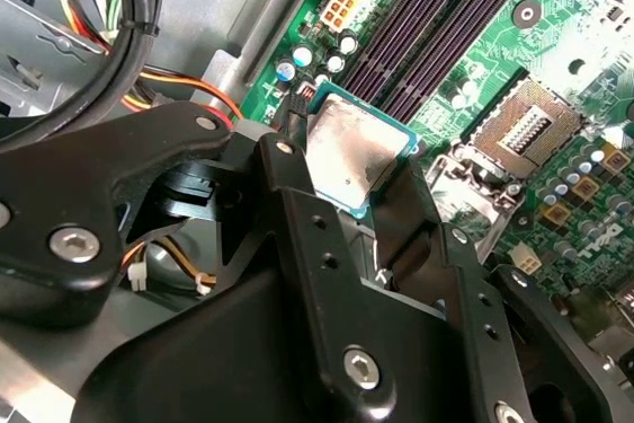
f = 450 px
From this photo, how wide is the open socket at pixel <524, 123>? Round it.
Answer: approximately 0.04 m
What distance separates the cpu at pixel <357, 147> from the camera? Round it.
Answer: approximately 0.15 m
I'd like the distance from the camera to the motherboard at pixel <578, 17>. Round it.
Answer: approximately 0.18 m
